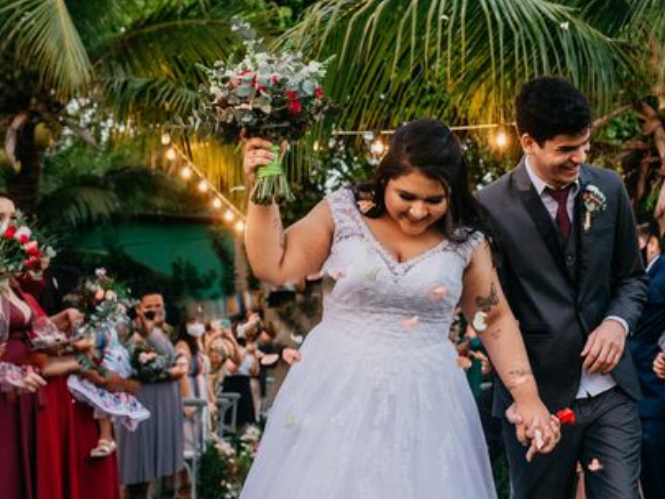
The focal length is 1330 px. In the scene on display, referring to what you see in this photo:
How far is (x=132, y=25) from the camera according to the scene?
1736 centimetres

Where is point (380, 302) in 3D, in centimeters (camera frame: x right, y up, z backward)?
(18, -20, -511)

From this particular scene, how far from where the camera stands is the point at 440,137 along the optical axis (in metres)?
5.11

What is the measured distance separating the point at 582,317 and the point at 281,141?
5.62 ft

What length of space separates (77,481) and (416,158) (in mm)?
4076

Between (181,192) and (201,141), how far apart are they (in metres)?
7.31

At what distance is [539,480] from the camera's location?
5.85m

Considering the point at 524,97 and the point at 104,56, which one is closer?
the point at 524,97

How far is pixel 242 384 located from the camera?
18.0 m

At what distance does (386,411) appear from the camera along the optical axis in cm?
496

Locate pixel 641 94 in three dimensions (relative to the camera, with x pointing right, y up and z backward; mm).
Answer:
(2639, 1327, -11267)

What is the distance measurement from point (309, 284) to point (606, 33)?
8.16 metres

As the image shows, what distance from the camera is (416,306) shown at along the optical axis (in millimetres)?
5126

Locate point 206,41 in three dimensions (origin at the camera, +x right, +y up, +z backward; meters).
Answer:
(-1.62, 2.66, -17.15)

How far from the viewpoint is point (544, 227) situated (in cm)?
585

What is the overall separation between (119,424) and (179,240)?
52.8 feet

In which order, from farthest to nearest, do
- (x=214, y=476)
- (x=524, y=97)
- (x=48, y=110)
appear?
(x=48, y=110), (x=214, y=476), (x=524, y=97)

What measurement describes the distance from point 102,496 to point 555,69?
15.0ft

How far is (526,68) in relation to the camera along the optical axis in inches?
390

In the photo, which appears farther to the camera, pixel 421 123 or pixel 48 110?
pixel 48 110

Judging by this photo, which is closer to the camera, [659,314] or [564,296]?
[564,296]

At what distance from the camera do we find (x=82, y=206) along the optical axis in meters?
21.1

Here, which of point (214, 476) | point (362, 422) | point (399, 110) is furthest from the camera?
point (214, 476)
